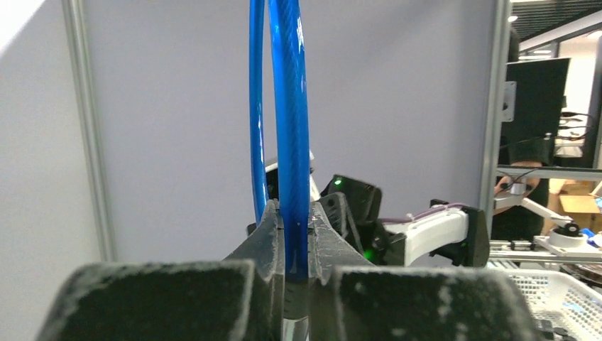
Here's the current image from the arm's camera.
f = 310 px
depth gap the point at (453, 158) vs the point at (329, 202) = 45 centimeters
excess range of the point at (319, 26) relative to the point at (392, 255) = 31 centimeters
the point at (76, 208) or the point at (578, 201) farther away = the point at (578, 201)
Euclidean the point at (392, 255)–the point at (76, 208) = 81 centimeters
camera-to-point at (454, 180) distance = 75 centimeters
estimated 3D distance, the point at (578, 201) to the point at (319, 26) = 380 centimeters
3D dist the point at (329, 202) to the point at (454, 180) = 58 centimeters
